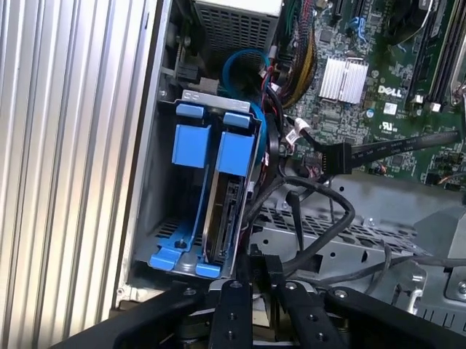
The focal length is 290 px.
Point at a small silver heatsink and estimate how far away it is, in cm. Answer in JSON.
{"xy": [344, 78], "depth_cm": 30.2}
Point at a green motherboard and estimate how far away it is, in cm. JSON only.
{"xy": [393, 73], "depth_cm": 30.6}
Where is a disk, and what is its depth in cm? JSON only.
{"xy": [220, 219], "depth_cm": 19.8}
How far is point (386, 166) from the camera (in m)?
0.321
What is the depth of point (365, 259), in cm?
25.2
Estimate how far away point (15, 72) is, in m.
0.334
